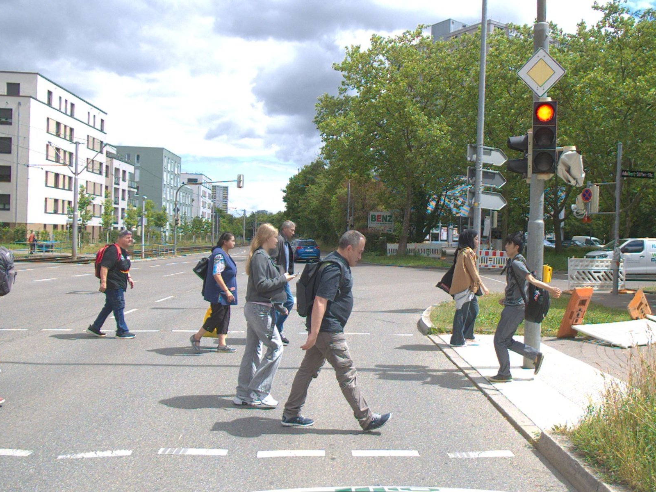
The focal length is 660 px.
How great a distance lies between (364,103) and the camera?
150 feet

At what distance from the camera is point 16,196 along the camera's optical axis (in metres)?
71.2

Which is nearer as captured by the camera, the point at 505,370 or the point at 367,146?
the point at 505,370

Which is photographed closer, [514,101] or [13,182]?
[514,101]

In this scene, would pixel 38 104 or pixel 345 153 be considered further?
pixel 38 104

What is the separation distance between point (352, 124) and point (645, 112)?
1716 cm

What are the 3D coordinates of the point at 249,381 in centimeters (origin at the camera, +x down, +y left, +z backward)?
(120, 72, -617)

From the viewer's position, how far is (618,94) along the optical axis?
103ft

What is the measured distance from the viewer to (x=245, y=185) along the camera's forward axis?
5336 cm

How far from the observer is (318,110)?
44053mm

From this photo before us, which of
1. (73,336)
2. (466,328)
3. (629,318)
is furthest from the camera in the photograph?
(629,318)

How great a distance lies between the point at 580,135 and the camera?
132 ft

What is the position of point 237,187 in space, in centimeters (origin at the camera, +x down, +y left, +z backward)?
(-446, 720, -5307)

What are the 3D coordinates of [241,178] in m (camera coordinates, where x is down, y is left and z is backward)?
(-5.11, 6.92, -53.19)

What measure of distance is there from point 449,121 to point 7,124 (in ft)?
170

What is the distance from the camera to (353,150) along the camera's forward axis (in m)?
45.9

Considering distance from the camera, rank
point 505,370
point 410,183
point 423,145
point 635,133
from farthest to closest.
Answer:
point 410,183 → point 423,145 → point 635,133 → point 505,370

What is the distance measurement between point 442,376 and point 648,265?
25.6 meters

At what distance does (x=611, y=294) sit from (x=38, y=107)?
6863 cm

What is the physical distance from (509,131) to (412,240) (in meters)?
11.7

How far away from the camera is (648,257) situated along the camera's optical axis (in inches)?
1160

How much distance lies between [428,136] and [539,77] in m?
31.8

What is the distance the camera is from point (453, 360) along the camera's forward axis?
28.2ft
